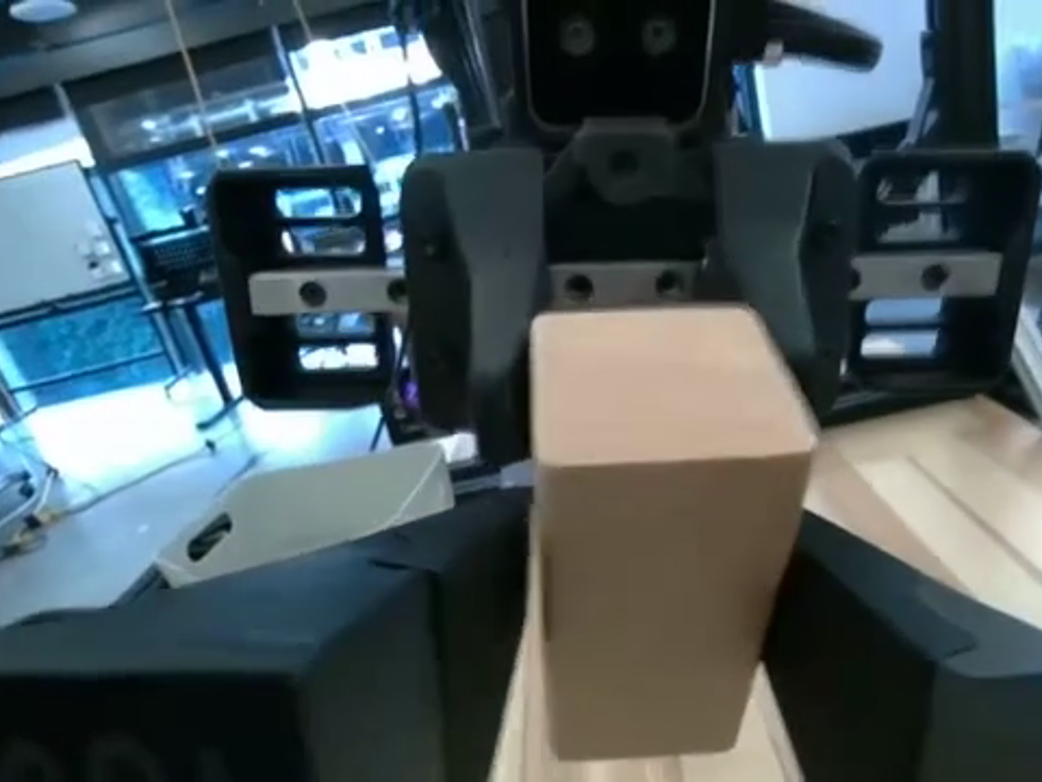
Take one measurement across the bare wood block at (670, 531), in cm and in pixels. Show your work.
Real span ≈ 2.9 cm
Edge pixels: (539, 538), (798, 526)
Span in the image = √((798 - 539)² + (538 - 526)²) = 259 px
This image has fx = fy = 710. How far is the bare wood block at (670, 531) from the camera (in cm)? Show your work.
Distance from the camera = focal length × real span / span in the image = 710 × 2.9 / 259 = 7.9 cm
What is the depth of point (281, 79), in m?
3.840
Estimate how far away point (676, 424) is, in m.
0.077
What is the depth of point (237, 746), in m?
0.036
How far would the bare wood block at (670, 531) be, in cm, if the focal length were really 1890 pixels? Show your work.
Distance from the camera = focal length × real span / span in the image = 1890 × 2.9 / 259 = 21.2 cm
